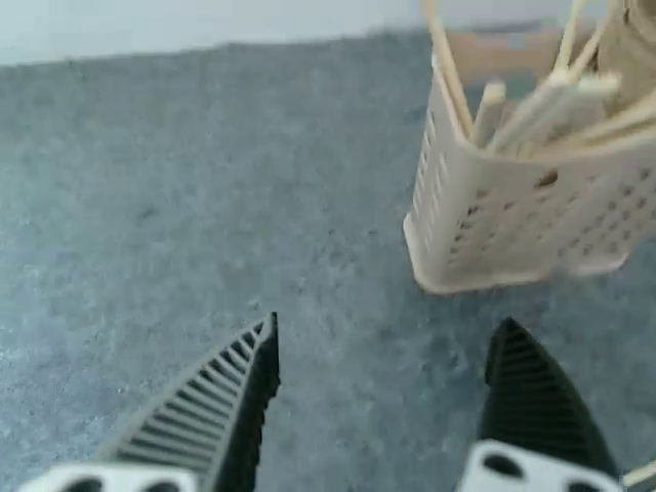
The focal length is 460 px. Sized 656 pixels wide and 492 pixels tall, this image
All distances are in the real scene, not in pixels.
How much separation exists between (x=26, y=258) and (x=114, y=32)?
23.5 cm

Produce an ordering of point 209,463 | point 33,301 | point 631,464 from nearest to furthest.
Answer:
point 209,463 → point 631,464 → point 33,301

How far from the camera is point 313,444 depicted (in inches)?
10.63

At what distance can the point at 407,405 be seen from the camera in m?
0.270

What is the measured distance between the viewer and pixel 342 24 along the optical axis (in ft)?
1.357

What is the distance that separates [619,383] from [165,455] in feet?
0.869

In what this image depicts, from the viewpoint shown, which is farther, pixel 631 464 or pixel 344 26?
pixel 344 26

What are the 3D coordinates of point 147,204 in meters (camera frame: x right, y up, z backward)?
(-0.135, 0.034, -0.349)

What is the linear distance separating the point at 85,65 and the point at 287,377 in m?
0.334

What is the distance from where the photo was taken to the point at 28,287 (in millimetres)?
340

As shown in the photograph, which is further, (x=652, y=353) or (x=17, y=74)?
(x=17, y=74)

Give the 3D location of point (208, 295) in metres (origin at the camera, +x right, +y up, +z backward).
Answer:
(-0.081, -0.032, -0.315)

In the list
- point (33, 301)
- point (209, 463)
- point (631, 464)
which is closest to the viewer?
point (209, 463)

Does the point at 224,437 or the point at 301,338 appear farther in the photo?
the point at 301,338

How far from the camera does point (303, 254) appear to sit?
1.032 ft

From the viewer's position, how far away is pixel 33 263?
13.63 inches

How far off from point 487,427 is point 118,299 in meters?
0.296

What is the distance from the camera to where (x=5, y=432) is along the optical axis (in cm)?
30.6

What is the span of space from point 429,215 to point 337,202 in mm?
92

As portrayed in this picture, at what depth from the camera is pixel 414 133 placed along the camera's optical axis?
343 millimetres

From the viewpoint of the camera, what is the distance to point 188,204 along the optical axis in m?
0.344

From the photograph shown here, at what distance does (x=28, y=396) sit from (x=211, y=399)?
292mm

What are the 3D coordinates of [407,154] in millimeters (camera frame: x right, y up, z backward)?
(59, 69, -335)
